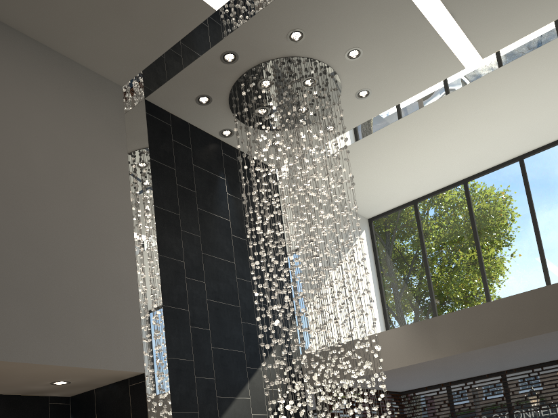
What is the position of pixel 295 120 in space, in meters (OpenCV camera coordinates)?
(0.19, -0.97, 7.18)

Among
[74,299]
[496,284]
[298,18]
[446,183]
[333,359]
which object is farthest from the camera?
[446,183]

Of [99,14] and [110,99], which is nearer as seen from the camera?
[99,14]

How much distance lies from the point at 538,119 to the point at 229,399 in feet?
18.5

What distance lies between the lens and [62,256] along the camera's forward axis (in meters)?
5.28

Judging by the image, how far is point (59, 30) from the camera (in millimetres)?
6029

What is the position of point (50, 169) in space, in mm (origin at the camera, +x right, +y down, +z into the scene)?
(-2076, -339, 5586)

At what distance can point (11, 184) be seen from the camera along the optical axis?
519cm

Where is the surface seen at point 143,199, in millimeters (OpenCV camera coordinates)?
(-1426, -83, 6377)

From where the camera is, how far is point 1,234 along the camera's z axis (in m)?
4.91

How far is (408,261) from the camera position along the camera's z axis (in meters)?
9.92

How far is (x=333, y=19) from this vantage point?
6370mm

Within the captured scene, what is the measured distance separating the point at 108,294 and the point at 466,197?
622 cm

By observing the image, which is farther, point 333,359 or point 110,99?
point 110,99

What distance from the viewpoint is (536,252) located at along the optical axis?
867cm

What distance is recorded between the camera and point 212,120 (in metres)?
7.54

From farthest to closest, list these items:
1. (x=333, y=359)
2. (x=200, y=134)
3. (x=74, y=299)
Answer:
(x=200, y=134)
(x=333, y=359)
(x=74, y=299)

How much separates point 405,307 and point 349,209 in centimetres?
191

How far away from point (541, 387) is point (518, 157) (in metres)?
3.48

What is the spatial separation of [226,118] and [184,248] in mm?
1803

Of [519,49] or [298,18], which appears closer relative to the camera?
[298,18]

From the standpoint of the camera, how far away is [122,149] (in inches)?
253

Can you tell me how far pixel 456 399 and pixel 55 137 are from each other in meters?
6.64
